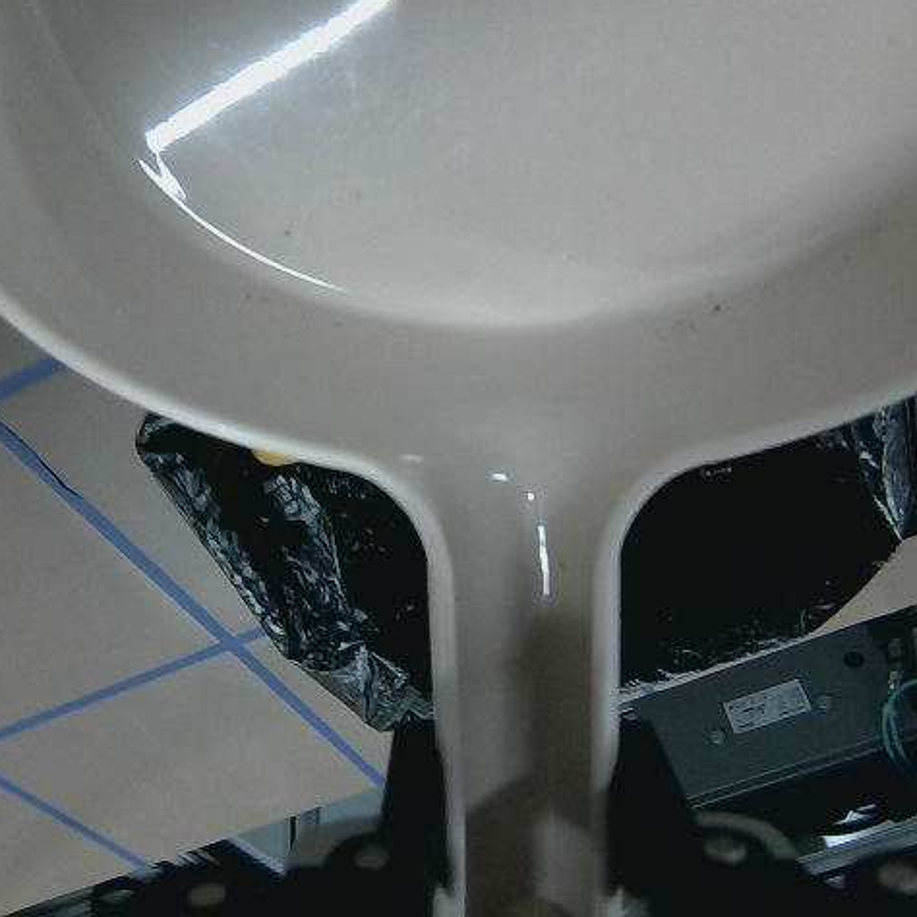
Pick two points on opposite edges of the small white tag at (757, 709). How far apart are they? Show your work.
Real size ≈ 13.1 cm
Opposite edges: (730, 719), (803, 694)
Size in pixels = √((803 - 730)² + (719 - 694)²) = 77 px
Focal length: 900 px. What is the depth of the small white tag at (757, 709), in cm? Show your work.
Distance from the camera = focal length × real size / size in pixels = 900 × 13.1 / 77 = 153.1 cm
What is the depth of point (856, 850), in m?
1.11
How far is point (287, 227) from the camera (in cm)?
18.8
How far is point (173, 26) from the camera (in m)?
0.17
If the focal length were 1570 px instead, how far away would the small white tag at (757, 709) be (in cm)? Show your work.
Distance from the camera = focal length × real size / size in pixels = 1570 × 13.1 / 77 = 267.1 cm
